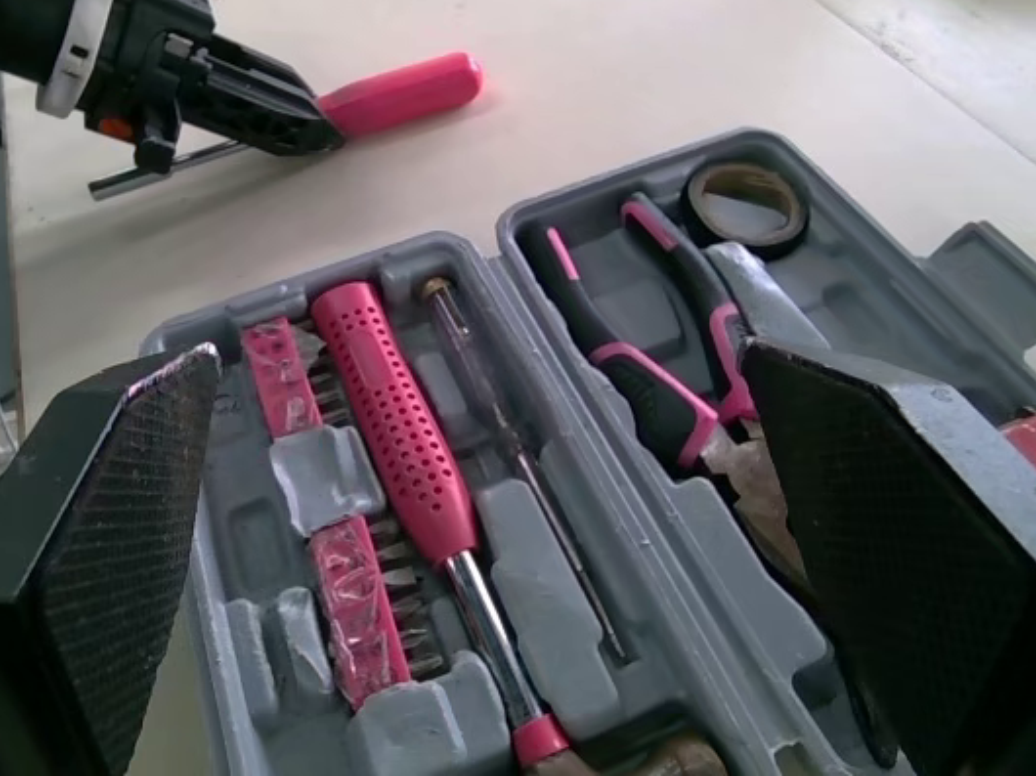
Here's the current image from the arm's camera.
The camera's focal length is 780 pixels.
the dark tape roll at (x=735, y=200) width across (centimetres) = 4
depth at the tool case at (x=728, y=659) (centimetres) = 18
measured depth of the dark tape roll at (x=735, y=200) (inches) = 11
